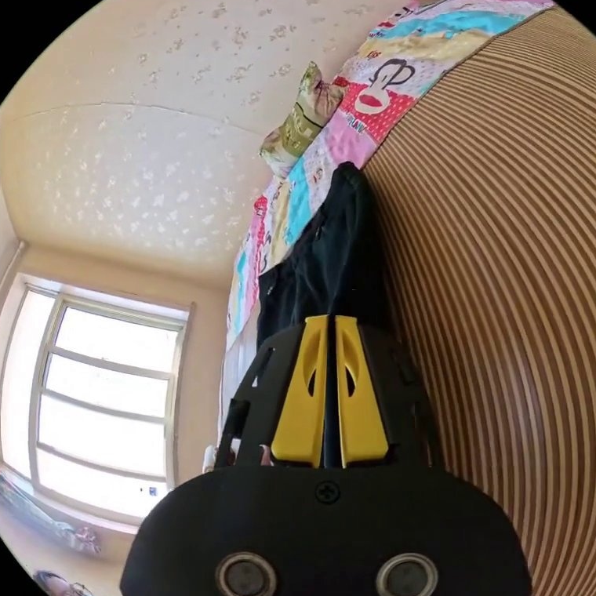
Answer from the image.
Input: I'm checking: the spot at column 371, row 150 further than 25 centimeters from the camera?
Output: yes
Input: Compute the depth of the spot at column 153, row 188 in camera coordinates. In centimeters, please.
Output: around 137.7 centimeters
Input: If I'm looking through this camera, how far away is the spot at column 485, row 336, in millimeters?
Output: around 147 millimeters
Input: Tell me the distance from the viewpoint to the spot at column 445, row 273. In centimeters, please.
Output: around 20.2 centimeters
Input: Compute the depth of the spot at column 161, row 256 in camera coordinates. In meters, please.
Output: around 1.957 meters
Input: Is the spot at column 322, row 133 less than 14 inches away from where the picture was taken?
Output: no
